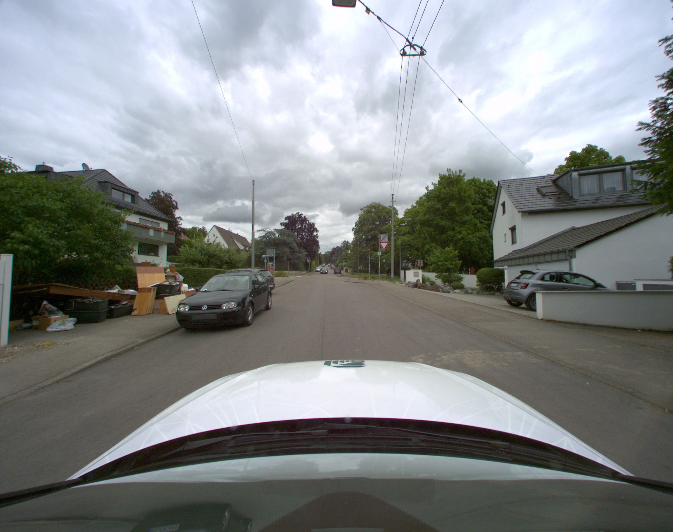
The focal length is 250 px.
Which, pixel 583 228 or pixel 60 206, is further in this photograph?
pixel 583 228

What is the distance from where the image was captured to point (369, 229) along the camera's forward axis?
57.3 meters

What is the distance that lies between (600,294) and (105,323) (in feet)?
44.6

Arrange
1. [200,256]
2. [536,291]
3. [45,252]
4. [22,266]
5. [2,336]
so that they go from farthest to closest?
[200,256]
[536,291]
[45,252]
[22,266]
[2,336]

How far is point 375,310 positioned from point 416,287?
1070 centimetres

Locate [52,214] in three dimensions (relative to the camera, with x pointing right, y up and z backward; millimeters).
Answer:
(-6606, 1125, -5751)

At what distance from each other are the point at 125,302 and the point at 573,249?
1709 centimetres

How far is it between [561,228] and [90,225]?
22968mm

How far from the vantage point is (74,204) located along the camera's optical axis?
6.56m

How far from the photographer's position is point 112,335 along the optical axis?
5.67 metres

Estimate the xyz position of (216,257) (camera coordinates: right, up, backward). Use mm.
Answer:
(-11499, 627, -23221)

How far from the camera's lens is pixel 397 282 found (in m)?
22.8

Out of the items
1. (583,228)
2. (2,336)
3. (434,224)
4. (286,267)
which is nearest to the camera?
(2,336)

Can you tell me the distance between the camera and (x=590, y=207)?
51.3 ft

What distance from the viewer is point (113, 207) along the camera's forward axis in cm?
737

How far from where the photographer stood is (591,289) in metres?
8.44

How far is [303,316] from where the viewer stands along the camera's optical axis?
25.4 ft

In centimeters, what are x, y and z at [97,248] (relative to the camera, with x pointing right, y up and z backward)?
(-661, 42, -684)

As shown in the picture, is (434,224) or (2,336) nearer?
(2,336)

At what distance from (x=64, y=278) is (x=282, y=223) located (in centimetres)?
6866

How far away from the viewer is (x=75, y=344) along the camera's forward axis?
4.87 meters

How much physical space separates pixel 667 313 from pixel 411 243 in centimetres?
3574
